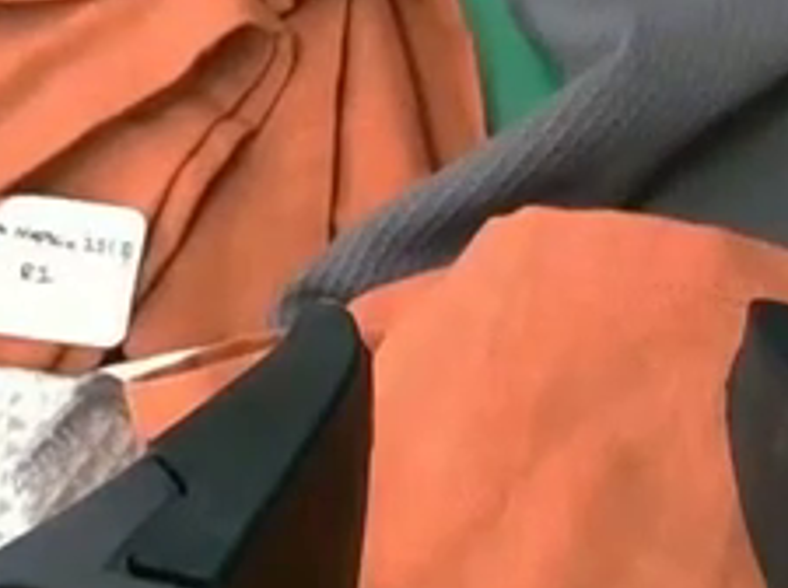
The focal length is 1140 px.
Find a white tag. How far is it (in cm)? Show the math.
Position in the image: (36, 281)
Opposite edges: (30, 339), (50, 197)
Size in pixels = √((50 − 30)² + (339 − 197)²) = 143 px
Real size ≈ 3.6 cm
Distance from the camera = focal length × real size ÷ size in pixels = 1140 × 3.6 ÷ 143 = 28.7 cm
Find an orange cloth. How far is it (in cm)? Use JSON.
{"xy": [169, 36], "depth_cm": 29.4}
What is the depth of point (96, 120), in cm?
29.1
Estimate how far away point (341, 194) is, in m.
0.29
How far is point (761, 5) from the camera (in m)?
0.27
